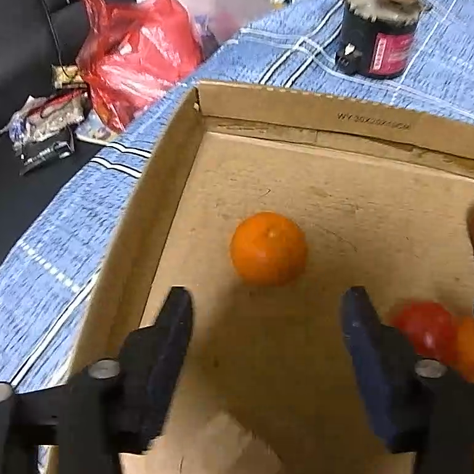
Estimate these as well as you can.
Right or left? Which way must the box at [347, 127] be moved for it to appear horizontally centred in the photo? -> left
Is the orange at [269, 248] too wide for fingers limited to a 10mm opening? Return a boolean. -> True
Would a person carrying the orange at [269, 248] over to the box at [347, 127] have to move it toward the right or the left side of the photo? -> right
